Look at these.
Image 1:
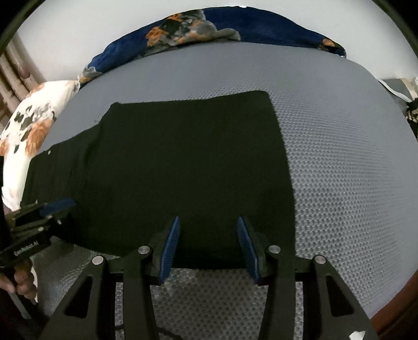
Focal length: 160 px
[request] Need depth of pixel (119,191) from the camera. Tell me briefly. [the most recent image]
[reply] 6.7 inches or so.
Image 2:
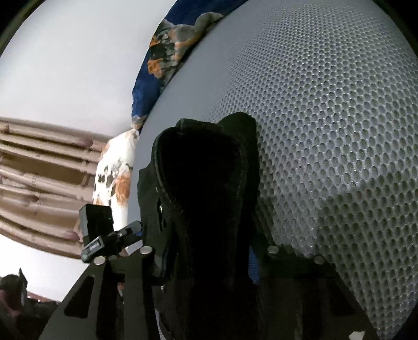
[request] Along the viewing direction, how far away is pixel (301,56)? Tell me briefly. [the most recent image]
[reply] Pixel (301,56) sits about 3.5 inches away.
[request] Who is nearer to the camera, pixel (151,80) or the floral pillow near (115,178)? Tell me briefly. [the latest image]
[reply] The nearer one is pixel (151,80).
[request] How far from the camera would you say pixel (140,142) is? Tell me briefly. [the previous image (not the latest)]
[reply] Maybe 7.6 inches.
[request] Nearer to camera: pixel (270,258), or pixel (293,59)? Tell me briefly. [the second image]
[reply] It's pixel (270,258).
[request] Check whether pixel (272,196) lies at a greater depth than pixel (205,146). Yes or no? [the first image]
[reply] No.
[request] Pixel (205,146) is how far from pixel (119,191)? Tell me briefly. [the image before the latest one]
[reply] Estimated: 4.4 inches.
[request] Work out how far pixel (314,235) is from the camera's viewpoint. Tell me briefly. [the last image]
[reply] I'd estimate 2.9 inches.
